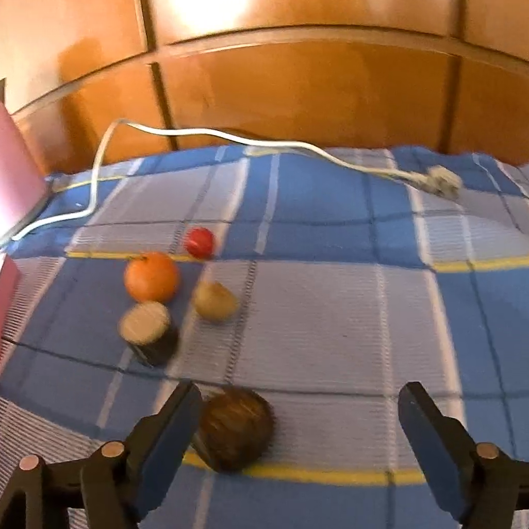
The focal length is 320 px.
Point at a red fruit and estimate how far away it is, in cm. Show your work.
Pixel: (200, 241)
Edges: (197, 259), (202, 227)
Span in pixels = √((202 − 197)² + (259 − 227)²) = 32 px
Actual span ≈ 2.5 cm
Depth = focal length × actual span ÷ span in pixels = 320 × 2.5 ÷ 32 = 25.0 cm
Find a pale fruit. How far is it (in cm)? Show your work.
Pixel: (216, 300)
Edges: (193, 292), (235, 312)
Span in pixels = √((235 − 193)² + (312 − 292)²) = 47 px
Actual span ≈ 3.0 cm
Depth = focal length × actual span ÷ span in pixels = 320 × 3.0 ÷ 47 = 20.4 cm
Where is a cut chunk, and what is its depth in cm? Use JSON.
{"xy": [149, 333], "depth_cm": 17.1}
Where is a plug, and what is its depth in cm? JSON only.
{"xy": [440, 179], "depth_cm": 27.8}
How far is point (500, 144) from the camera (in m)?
0.34
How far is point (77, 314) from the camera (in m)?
0.21
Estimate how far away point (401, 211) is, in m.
0.24
